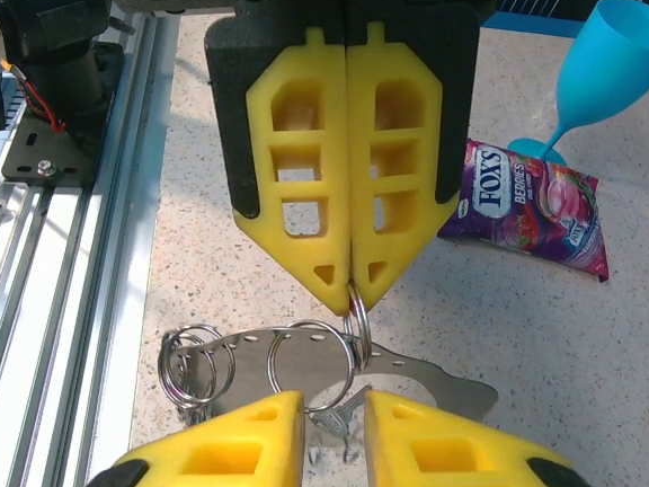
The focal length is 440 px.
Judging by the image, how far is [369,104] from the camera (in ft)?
0.301

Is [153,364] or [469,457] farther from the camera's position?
[153,364]

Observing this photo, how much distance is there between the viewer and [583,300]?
403 mm

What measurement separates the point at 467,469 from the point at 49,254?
36.0 centimetres

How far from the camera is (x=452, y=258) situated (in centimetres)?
40.4

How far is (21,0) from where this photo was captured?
30.5cm

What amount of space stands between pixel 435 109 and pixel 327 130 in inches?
0.93

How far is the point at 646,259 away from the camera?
1.465 feet

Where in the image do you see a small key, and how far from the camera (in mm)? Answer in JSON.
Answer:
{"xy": [335, 422], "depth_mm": 301}

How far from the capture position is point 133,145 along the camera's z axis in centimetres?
42.3

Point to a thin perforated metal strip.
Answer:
(428,371)

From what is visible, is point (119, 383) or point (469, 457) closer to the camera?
point (469, 457)

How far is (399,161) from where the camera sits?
0.339ft

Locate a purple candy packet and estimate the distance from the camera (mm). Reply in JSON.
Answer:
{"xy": [530, 205], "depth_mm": 416}

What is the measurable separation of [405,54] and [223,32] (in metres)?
0.036

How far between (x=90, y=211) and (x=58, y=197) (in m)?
0.030

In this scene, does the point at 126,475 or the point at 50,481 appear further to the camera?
the point at 50,481

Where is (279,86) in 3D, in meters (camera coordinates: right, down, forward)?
(-0.009, -0.031, 0.089)

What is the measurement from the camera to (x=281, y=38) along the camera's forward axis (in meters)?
0.086

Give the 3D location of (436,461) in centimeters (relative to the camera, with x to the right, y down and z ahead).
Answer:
(1.8, 3.6, 7.1)
